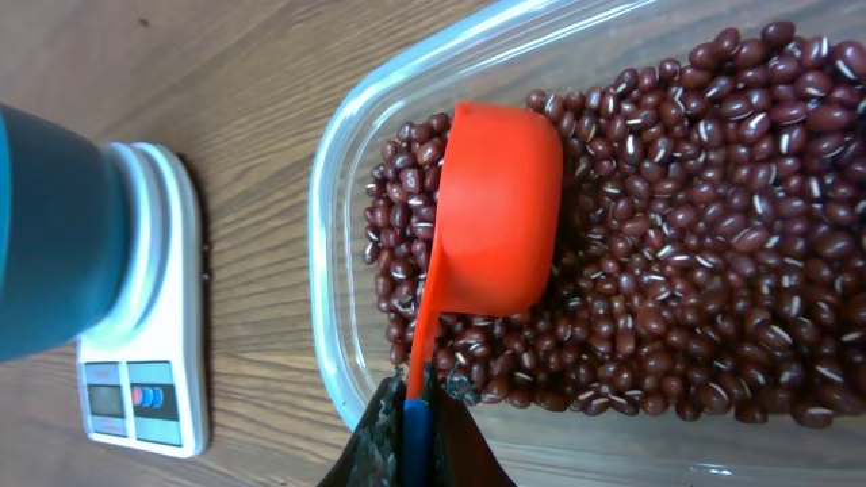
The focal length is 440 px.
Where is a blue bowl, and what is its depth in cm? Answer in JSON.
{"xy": [64, 209], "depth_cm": 24.2}
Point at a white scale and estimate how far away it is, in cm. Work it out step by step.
Pixel: (142, 346)
Endpoints: (135, 144), (144, 450)
Apparent size = √((144 − 135)² + (450 − 144)²) = 306 px
Real size ≈ 21.1 cm
Distance from the camera = focal length × real size ÷ apparent size = 440 × 21.1 ÷ 306 = 30.3 cm
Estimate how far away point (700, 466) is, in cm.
13.8
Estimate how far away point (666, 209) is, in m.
0.120
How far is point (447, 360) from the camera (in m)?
0.140
